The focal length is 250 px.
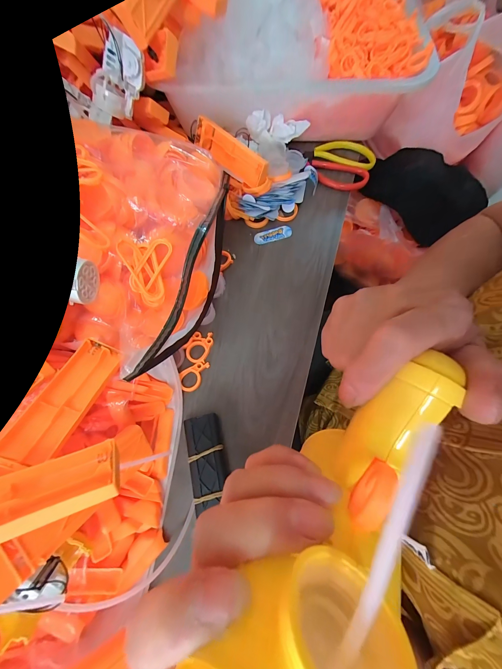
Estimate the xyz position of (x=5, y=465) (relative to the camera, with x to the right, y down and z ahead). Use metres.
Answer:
(-0.146, 0.078, 0.148)

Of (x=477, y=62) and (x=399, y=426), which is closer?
(x=399, y=426)

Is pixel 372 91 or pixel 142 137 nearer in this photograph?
pixel 142 137

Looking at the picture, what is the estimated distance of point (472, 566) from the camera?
0.383 ft

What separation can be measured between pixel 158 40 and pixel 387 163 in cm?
46.3

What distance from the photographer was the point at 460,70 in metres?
0.400

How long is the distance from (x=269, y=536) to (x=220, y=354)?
205 mm

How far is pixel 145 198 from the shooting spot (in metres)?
0.247

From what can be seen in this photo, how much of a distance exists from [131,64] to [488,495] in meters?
0.440

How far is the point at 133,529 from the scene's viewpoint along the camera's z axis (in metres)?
0.200

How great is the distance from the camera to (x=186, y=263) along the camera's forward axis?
222 mm

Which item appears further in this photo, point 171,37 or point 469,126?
point 469,126

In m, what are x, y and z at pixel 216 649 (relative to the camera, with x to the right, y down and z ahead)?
(-0.008, 0.078, 0.062)

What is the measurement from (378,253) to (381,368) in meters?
0.464

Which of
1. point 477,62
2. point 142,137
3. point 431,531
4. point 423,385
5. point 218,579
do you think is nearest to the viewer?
point 218,579

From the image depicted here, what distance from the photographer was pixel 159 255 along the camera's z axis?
226 millimetres

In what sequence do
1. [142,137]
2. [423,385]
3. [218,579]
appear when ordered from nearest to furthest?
[218,579] → [423,385] → [142,137]

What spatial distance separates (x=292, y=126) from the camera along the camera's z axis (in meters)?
0.338

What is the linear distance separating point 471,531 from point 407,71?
48.1cm

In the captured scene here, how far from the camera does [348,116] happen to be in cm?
33.8

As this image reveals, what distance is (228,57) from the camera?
0.964ft

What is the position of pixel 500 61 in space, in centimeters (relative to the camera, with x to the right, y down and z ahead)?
(49.7, -54.4, 49.6)

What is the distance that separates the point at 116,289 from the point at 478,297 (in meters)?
0.285
